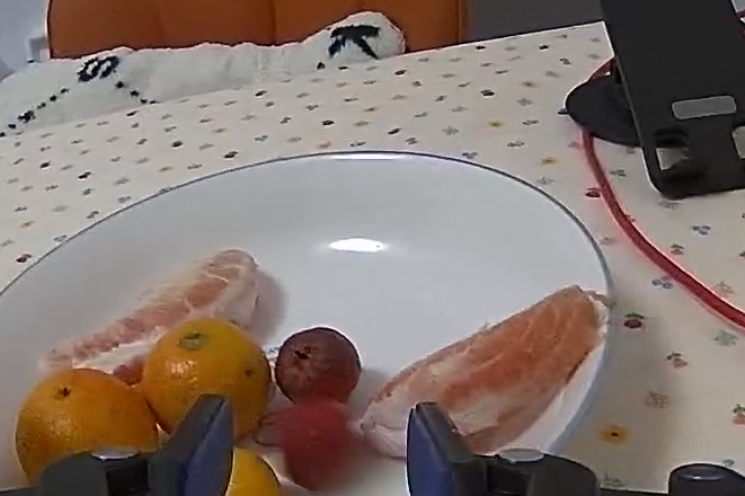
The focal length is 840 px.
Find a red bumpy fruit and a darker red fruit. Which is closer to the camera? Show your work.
Red bumpy fruit: pixel (318, 444), depth ≈ 21.6 cm
Darker red fruit: pixel (318, 363), depth ≈ 24.1 cm
Comparison: 21.6 < 24.1
Closer to the camera: red bumpy fruit
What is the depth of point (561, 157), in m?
0.372
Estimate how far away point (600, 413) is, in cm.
23.3
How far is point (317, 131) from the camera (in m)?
0.452
